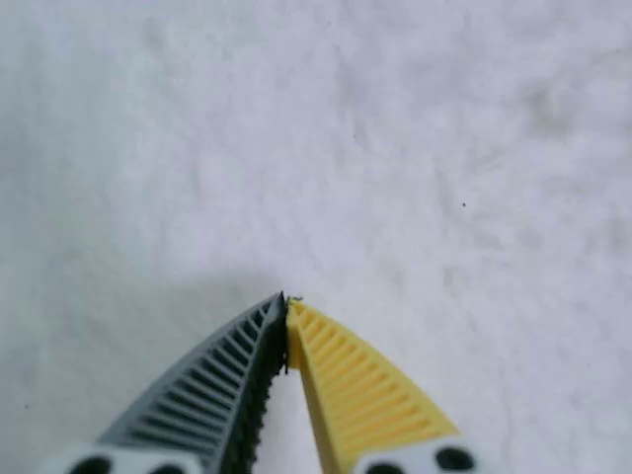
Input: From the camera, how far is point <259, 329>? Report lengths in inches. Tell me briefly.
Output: Roughly 4.3 in.
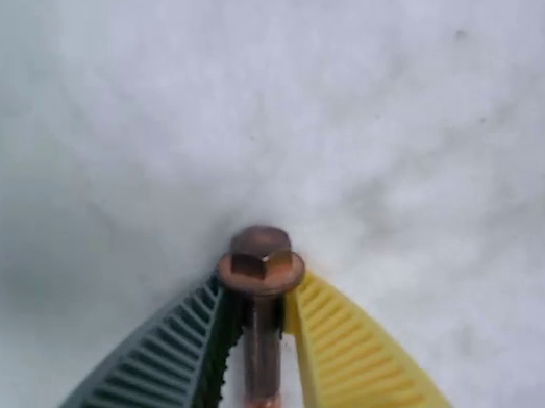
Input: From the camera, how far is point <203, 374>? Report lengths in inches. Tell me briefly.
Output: Roughly 3.6 in.
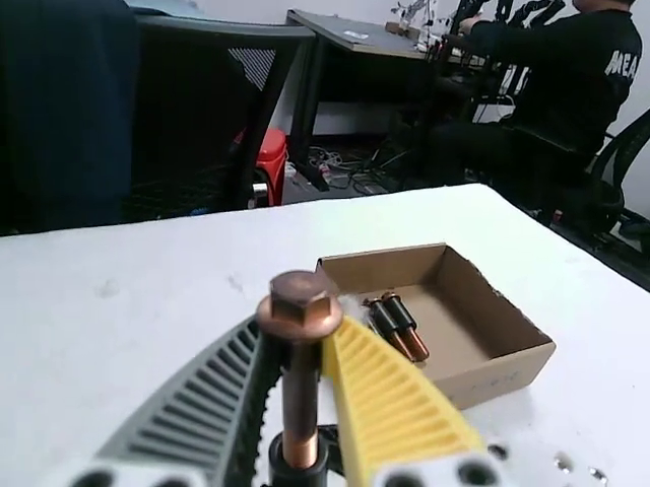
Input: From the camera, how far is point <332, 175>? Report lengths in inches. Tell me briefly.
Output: Roughly 85.0 in.
